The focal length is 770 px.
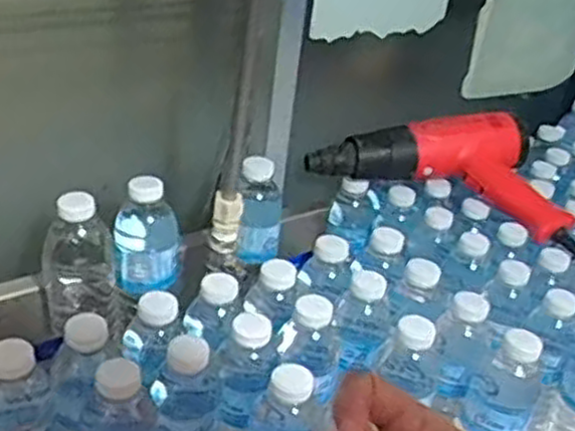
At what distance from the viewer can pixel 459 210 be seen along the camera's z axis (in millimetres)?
905

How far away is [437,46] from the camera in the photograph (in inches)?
53.53

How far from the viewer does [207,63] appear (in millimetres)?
1025

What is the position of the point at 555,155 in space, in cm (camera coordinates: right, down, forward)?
(36.5, -8.2, 105.7)

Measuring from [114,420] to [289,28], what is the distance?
433 mm

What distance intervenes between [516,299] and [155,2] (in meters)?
0.56

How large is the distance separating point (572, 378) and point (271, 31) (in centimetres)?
46.0

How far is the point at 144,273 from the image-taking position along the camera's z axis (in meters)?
0.72

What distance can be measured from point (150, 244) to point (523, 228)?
39.9cm

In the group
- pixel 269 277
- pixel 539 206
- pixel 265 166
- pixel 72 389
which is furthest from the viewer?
pixel 539 206

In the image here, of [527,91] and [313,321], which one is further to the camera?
[527,91]

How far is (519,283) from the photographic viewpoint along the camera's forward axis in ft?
2.61

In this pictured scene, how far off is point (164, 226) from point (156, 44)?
0.33m

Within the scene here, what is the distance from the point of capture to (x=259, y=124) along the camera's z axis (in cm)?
86.6

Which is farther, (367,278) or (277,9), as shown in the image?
(277,9)

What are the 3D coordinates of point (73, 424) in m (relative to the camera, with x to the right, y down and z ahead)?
(-0.167, 0.164, 0.606)

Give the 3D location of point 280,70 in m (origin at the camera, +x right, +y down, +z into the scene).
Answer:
(-0.007, -0.157, 0.838)

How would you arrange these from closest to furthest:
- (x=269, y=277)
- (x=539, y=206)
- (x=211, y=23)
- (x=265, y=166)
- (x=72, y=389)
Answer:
(x=72, y=389)
(x=269, y=277)
(x=265, y=166)
(x=539, y=206)
(x=211, y=23)

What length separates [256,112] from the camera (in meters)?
0.86

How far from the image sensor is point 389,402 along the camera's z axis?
357 millimetres

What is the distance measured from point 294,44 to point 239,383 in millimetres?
377

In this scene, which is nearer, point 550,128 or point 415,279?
point 415,279

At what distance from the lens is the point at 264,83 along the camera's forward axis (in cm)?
84.4
